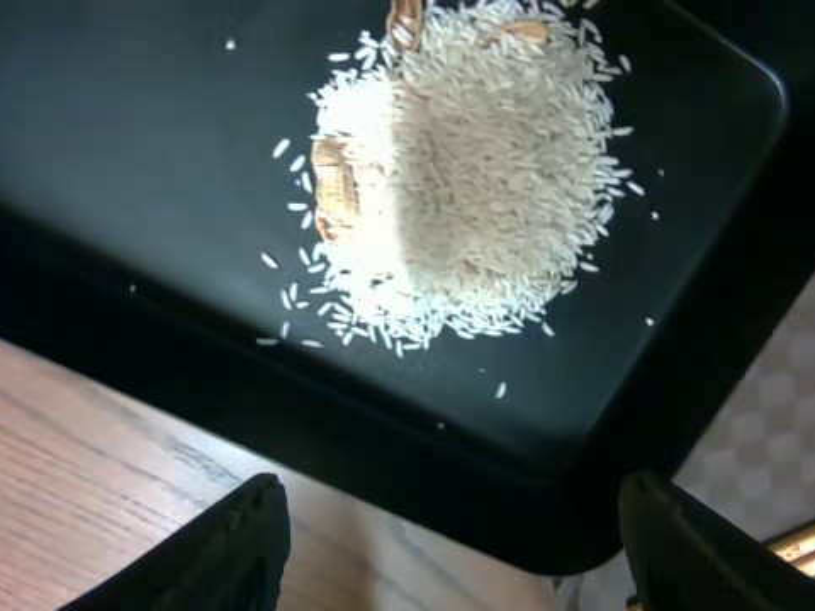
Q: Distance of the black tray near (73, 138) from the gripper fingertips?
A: 0.165 metres
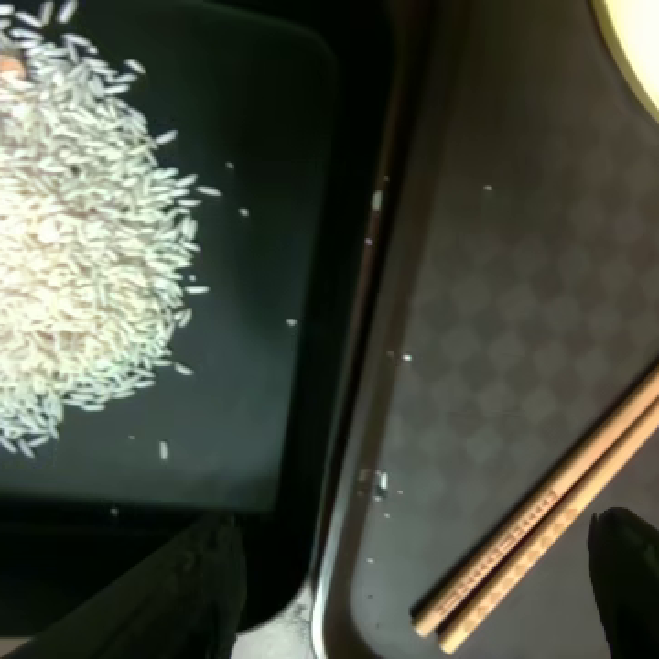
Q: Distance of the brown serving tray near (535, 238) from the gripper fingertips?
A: 0.138 metres
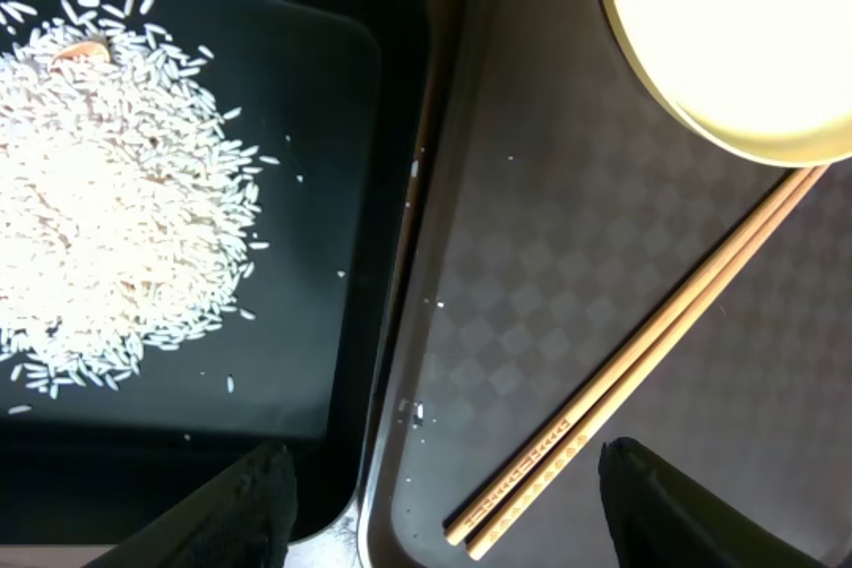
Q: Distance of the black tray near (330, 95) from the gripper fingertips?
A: 0.138 metres
